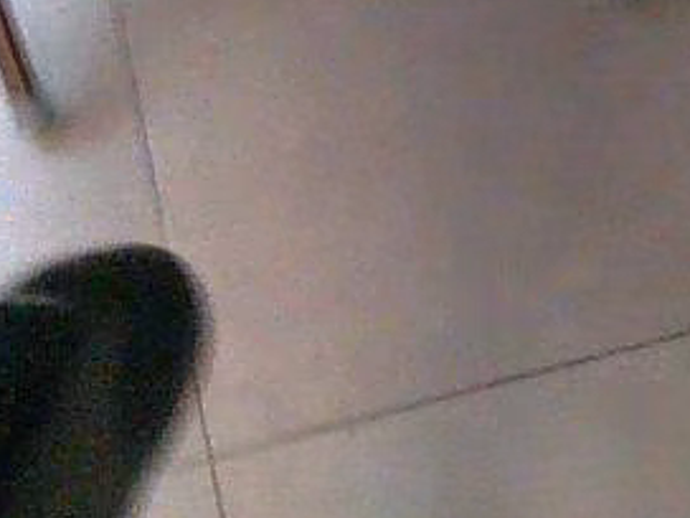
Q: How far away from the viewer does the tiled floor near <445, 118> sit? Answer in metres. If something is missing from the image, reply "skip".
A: 0.657 metres or so.
